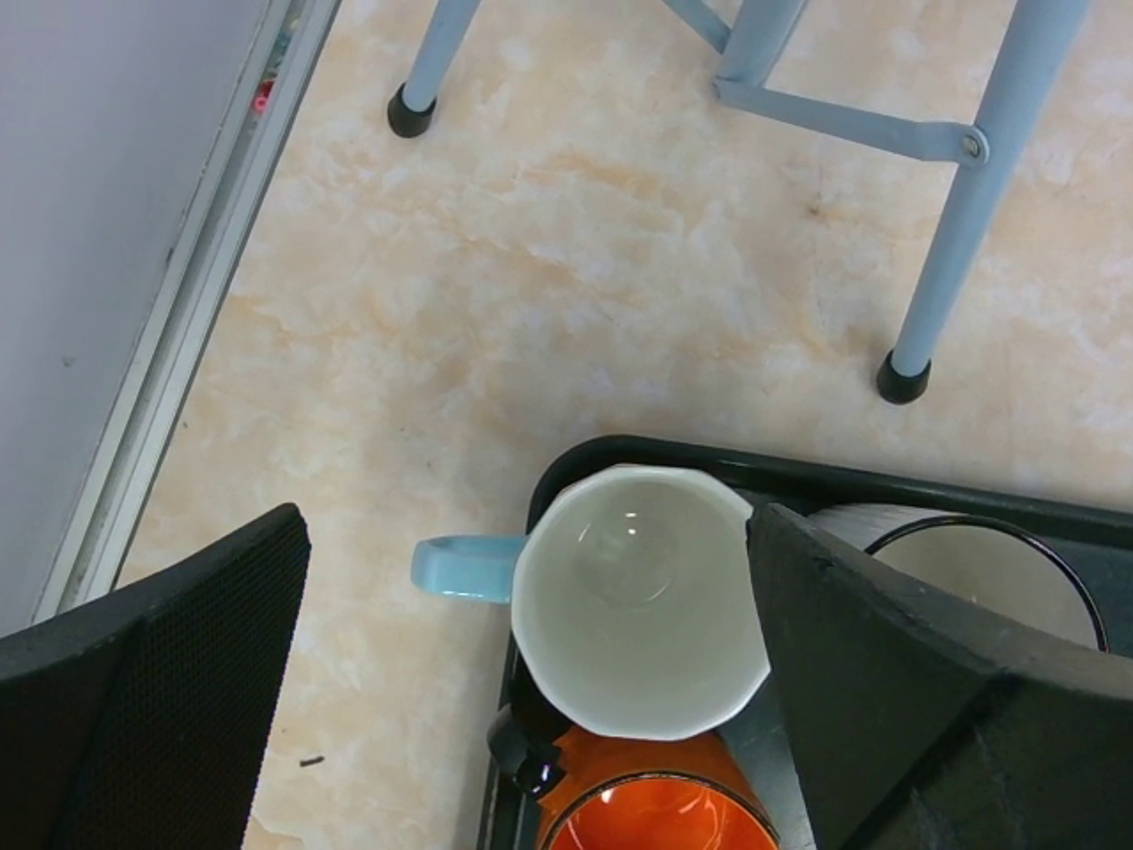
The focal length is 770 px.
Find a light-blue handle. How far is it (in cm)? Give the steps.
Position in the image: (464, 565)
Opposite edges: (468, 537), (468, 597)
Size in the image = 597 - 537 = 60 px
Real size: about 2.0 cm
Distance from the camera = focal length * real size / size in the image = 770 * 2.0 / 60 = 25.7 cm
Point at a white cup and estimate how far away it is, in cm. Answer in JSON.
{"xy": [625, 583], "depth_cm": 33.3}
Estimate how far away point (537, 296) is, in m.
0.35
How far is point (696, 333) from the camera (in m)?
0.34
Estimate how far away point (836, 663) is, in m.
0.10
